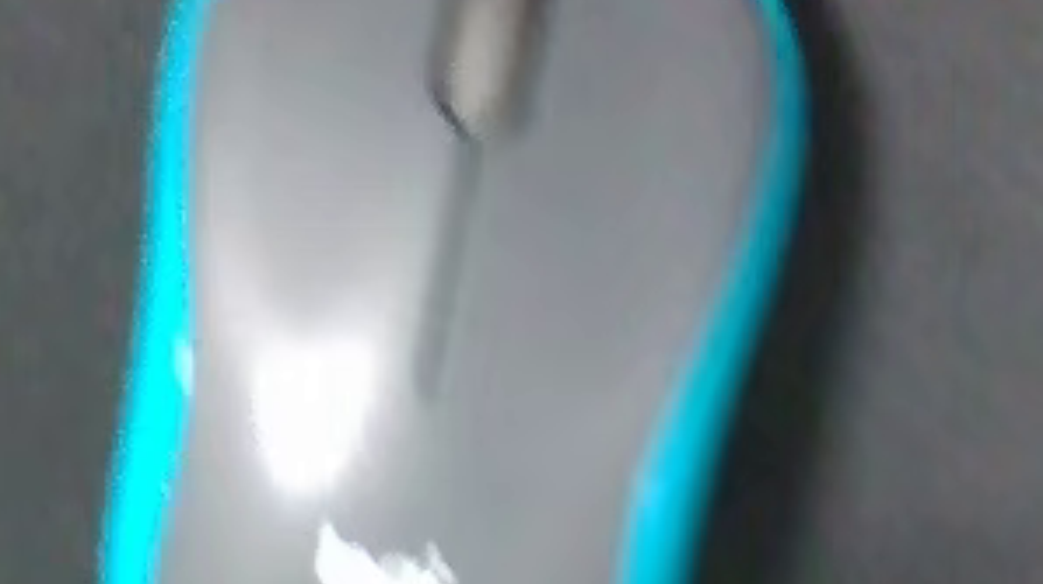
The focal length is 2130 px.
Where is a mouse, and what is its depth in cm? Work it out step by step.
Position in the image: (474, 173)
Edge pixels: (139, 262), (743, 383)
Size in pixels = √((743 - 139)² + (383 - 262)²) = 616 px
Real size ≈ 5.8 cm
Depth = focal length · real size / size in pixels = 2130 · 5.8 / 616 = 20.1 cm
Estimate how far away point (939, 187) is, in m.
0.220
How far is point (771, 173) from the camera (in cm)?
20.0
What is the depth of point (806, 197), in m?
0.221
